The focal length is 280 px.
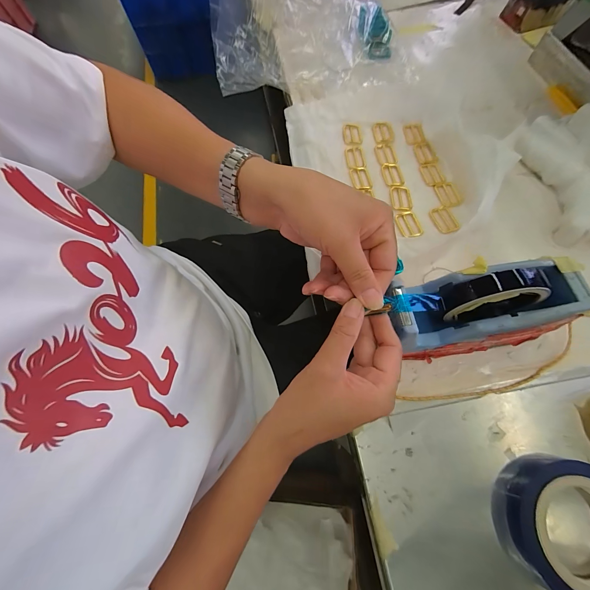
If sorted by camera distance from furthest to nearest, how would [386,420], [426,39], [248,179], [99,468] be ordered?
[426,39]
[386,420]
[248,179]
[99,468]

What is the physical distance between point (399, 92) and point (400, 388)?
50.0 centimetres

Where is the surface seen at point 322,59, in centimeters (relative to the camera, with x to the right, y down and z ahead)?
(5.4, -46.1, 54.5)

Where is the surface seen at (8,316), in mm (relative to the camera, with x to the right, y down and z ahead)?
(-152, 11, 148)

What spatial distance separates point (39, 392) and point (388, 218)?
0.884ft

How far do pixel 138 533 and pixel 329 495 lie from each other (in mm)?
658

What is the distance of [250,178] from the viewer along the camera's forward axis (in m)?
0.241

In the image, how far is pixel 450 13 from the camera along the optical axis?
62.4 centimetres

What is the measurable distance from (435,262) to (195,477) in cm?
37.6

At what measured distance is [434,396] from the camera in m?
0.314

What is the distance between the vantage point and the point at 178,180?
301 mm

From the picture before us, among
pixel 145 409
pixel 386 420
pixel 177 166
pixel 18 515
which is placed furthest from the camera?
pixel 386 420

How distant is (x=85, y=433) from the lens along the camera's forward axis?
167 millimetres

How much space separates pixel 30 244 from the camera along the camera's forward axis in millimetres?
167

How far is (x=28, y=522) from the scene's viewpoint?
0.421 feet

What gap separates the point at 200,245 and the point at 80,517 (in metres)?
0.433

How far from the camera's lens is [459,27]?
1.994 ft

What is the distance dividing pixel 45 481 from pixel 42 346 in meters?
0.072

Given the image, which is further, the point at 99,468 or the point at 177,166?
the point at 177,166

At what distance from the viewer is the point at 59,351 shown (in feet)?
0.576

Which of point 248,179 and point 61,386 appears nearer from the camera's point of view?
point 61,386

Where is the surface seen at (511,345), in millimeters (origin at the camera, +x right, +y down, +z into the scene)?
(261, 61, 336)

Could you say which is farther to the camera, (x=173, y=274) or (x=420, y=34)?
(x=420, y=34)
